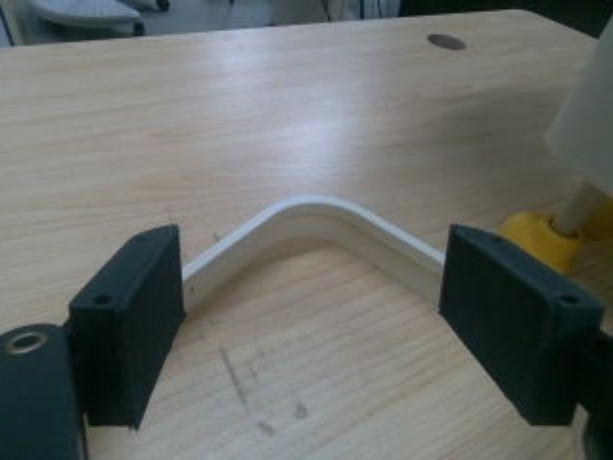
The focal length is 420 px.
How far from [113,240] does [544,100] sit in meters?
0.435

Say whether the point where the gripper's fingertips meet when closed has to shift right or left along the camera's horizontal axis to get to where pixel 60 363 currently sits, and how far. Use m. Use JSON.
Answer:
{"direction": "left", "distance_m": 0.036}

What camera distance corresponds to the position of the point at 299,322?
207mm

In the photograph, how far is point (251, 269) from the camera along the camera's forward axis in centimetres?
22.6

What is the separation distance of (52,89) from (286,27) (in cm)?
27.8

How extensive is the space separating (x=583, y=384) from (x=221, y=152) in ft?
0.861

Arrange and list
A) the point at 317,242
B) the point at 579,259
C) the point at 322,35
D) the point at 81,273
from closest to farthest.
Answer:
1. the point at 81,273
2. the point at 317,242
3. the point at 579,259
4. the point at 322,35

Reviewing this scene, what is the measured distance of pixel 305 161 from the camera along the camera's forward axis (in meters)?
0.305

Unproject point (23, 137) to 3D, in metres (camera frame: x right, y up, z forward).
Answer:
(-0.200, 0.066, 0.276)

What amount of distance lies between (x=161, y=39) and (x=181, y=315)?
0.409 metres

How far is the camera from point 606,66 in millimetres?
189

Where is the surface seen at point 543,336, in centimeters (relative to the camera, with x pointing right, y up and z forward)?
(4.0, -1.8, 7.4)

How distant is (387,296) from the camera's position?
0.749 ft

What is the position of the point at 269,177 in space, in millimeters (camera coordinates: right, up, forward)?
(-26, 36, 285)

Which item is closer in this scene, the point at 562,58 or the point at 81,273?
the point at 81,273

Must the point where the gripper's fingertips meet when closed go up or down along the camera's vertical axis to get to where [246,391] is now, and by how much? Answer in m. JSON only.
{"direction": "down", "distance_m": 0.063}

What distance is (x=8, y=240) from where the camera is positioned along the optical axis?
0.695 feet

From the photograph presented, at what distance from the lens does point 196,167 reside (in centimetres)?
28.1

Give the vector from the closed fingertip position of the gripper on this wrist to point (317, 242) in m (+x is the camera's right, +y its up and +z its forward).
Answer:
(0.006, 0.000, 0.134)

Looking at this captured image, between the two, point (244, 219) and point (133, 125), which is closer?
point (244, 219)

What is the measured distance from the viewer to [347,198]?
283 millimetres

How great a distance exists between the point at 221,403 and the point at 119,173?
0.168m

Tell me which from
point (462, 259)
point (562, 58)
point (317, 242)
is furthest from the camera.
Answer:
point (562, 58)

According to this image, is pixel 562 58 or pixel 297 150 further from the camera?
pixel 562 58

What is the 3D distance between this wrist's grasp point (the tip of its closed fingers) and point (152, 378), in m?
0.051

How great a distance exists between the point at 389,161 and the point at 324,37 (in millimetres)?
240

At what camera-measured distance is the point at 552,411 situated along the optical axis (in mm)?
77
